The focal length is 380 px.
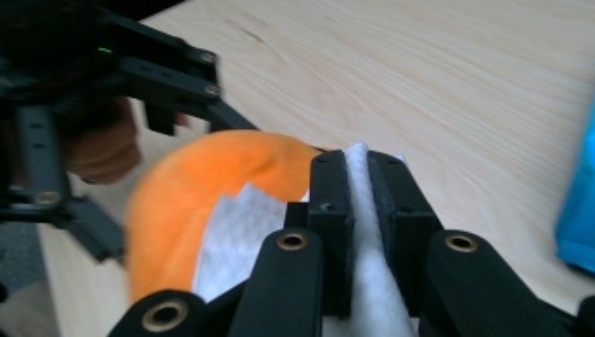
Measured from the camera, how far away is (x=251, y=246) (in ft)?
0.334

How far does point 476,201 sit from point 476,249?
0.189m

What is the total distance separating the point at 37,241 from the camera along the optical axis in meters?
1.203

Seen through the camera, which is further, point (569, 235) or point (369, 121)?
point (369, 121)

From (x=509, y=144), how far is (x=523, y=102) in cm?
4.9

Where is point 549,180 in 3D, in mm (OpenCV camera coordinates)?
(162, 8, 234)

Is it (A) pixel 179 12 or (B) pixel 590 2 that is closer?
(B) pixel 590 2

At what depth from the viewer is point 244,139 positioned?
15.1cm

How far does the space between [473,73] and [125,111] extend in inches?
10.88

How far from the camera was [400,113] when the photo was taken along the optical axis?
0.303 m

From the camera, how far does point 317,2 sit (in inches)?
18.49

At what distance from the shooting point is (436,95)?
0.309m

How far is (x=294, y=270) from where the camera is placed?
6.2 cm

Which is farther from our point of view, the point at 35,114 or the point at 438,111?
the point at 438,111

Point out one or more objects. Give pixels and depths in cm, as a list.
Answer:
- white wipe (236, 235): 10.4 cm

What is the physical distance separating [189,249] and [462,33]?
357 mm

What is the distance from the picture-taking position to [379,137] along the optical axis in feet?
0.951

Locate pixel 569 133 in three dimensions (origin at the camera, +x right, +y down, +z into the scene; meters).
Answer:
(0.193, -0.024, 0.255)
